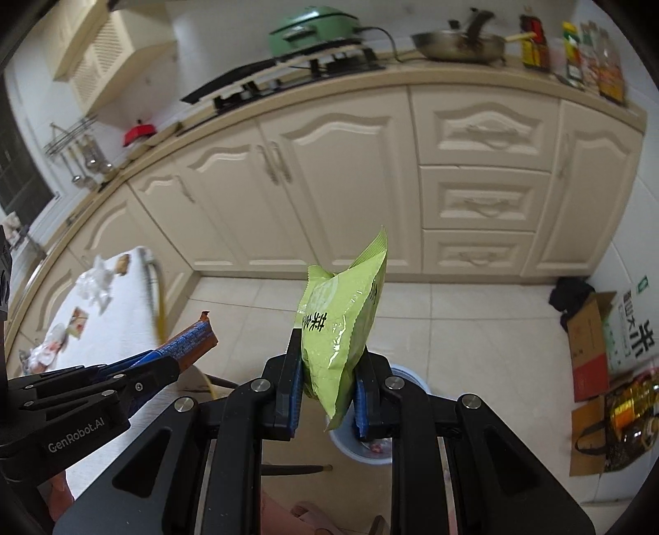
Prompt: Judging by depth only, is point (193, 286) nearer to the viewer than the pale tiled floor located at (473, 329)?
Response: No.

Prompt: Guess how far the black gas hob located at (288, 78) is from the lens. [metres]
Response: Roughly 0.681 m.

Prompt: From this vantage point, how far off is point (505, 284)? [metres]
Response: Roughly 0.812 m.

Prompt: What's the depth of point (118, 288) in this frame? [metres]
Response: Roughly 0.271 m.

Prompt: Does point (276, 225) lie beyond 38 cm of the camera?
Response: Yes.

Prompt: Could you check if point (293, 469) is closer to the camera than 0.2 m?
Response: No.

